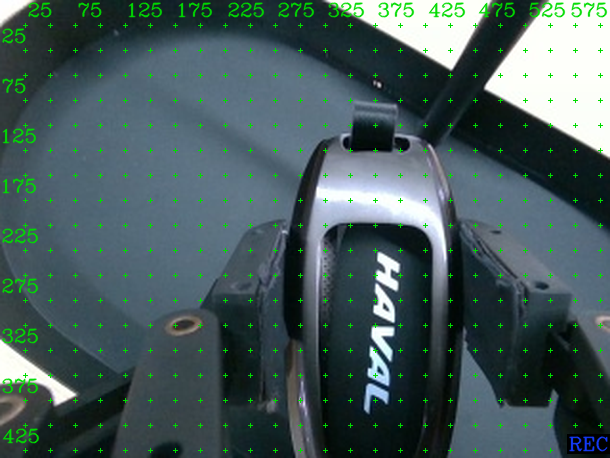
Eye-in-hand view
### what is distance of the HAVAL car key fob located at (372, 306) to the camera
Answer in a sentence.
In this image, the depth of the HAVAL car key fob located at (372, 306) is roughly 3.4 in.

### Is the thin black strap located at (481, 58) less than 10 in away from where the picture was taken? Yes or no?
Yes.

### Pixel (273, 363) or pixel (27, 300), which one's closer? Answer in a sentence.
Between pixel (27, 300) and pixel (273, 363), the one closer to the camera is pixel (273, 363).

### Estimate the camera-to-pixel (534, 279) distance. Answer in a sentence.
The z-distance from the camera to pixel (534, 279) is 2.6 in.

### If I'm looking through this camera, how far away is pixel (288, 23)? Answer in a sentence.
Relative to the camera, pixel (288, 23) sits at a depth of 7.0 in.

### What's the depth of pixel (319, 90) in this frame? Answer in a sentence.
Pixel (319, 90) has a depth from the camera of 7.0 in.

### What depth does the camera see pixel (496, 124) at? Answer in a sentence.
The camera sees pixel (496, 124) at a depth of 6.3 in.

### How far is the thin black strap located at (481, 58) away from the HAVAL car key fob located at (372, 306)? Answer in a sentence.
The HAVAL car key fob located at (372, 306) lies at a distance from the thin black strap located at (481, 58) of about 3.3 in.

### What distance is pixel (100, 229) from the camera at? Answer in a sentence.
Seen from the camera, pixel (100, 229) lies at a depth of 6.5 in.

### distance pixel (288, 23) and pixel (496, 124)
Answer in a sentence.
The 3D distance between pixel (288, 23) and pixel (496, 124) comes to 3.8 in.

